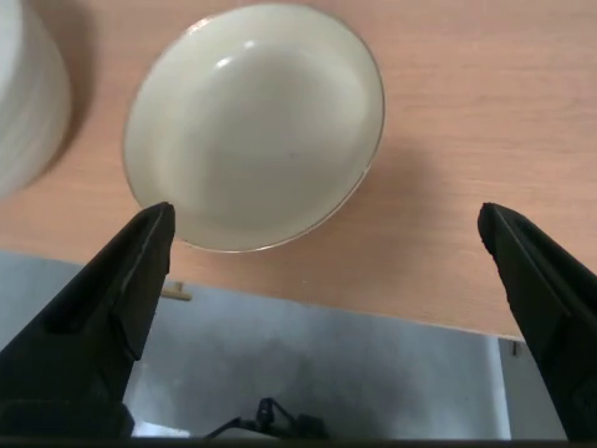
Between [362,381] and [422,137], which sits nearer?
[422,137]

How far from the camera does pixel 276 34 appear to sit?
0.276m

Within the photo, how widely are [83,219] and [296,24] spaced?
0.622 feet

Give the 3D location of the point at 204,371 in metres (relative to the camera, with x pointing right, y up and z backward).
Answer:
(-0.233, -0.368, -1.014)

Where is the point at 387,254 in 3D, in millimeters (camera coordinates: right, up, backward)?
(47, -16, -214)

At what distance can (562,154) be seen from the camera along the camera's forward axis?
0.212m

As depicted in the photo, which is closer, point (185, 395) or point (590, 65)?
point (590, 65)

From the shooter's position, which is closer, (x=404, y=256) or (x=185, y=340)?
(x=404, y=256)

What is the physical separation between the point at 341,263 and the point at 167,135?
0.150 meters

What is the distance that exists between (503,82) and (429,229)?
0.101m

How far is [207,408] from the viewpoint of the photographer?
0.994 m

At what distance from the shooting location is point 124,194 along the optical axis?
0.875ft

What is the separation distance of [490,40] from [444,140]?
0.249 feet

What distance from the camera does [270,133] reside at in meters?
0.258

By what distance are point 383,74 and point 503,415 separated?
0.819 metres

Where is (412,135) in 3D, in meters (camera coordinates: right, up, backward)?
(0.066, 0.052, -0.236)

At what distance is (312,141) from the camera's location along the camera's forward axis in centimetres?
24.9

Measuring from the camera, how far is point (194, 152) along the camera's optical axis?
26.6cm

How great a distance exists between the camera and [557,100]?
0.224 metres

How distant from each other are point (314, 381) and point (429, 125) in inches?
32.44

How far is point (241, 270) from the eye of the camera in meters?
0.229
